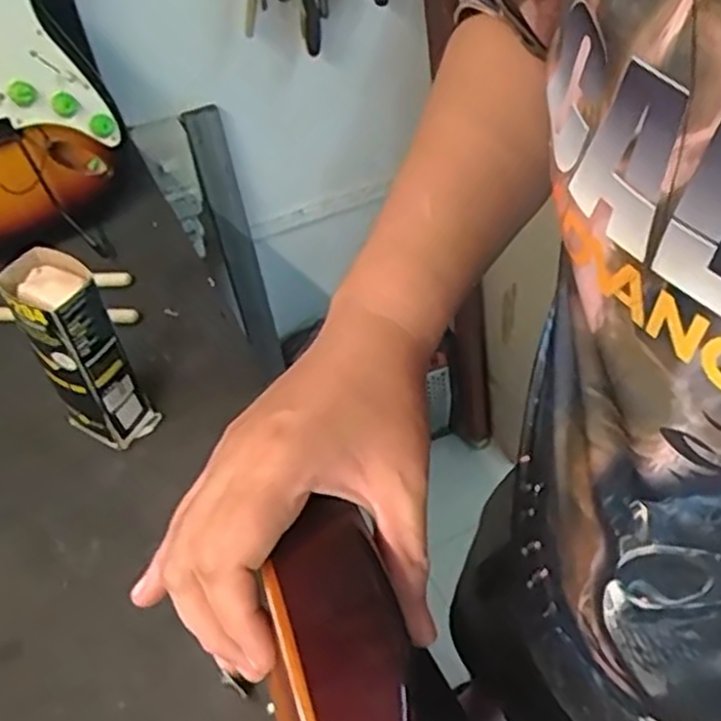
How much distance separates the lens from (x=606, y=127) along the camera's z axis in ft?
0.779

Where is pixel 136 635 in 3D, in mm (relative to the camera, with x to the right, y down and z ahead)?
(-180, 221, 611)

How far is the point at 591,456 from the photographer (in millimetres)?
297

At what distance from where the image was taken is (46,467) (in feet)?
2.352

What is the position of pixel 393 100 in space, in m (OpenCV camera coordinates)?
(0.054, -0.418, 1.199)

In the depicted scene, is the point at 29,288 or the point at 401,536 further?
the point at 29,288

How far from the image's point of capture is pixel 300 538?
305 mm

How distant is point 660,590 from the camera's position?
27.4cm

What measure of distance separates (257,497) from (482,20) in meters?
0.291

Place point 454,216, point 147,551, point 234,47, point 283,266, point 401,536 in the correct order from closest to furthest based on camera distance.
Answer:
point 401,536
point 454,216
point 147,551
point 234,47
point 283,266

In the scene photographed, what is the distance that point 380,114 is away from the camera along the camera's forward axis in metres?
1.204

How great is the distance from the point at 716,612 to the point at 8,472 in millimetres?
650

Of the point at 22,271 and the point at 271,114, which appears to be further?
the point at 271,114

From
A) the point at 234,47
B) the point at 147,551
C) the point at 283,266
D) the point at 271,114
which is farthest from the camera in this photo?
the point at 283,266

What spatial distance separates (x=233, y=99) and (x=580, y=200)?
923 mm

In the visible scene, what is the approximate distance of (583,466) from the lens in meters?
0.303

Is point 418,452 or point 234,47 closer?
point 418,452

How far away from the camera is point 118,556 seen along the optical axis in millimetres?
663

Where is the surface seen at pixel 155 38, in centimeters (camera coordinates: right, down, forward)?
(-27.8, -43.8, 103.4)

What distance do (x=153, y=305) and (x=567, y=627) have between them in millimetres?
619

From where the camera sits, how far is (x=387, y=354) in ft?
1.115

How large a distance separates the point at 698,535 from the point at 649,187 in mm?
121

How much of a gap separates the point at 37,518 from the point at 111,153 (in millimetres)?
425
